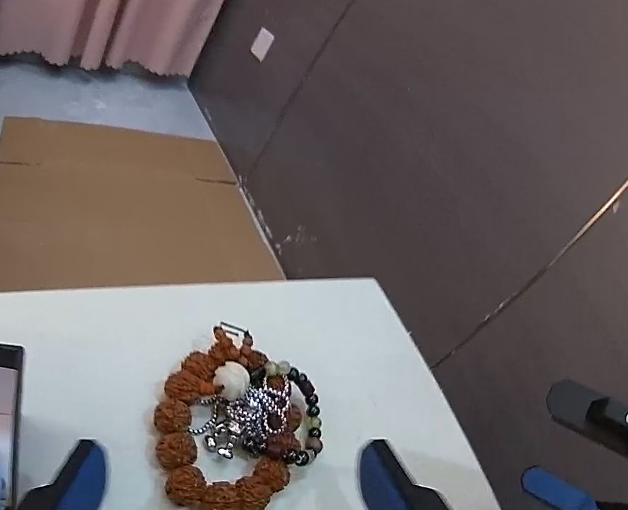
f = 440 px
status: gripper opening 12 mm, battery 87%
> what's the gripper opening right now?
the gripper opening is 12 mm.
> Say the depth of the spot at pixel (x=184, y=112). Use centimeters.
143.3
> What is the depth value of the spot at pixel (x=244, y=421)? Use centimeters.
20.3
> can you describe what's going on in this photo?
a small pile of beaded bracelets and a silvery chain with a charm sits on a white tabletop, with blue and black gripper fingers near the bottom edge. behind the table there's a dark wall and a pink curtain, and part of a dark-framed object shows at the left edge.
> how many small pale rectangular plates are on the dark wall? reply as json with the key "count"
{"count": 1}
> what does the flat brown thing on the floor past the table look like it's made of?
it looks like it's made of cardboard.
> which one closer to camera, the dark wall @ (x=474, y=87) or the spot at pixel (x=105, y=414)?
spot at pixel (x=105, y=414)
